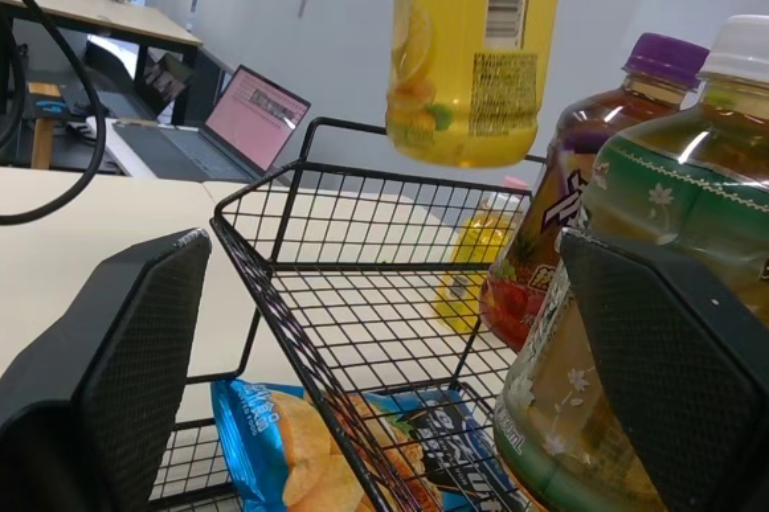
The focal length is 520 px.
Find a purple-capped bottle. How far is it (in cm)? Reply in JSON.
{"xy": [665, 65], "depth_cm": 20.5}
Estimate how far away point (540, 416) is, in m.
0.154
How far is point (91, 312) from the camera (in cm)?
6.6
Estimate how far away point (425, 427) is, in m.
0.283
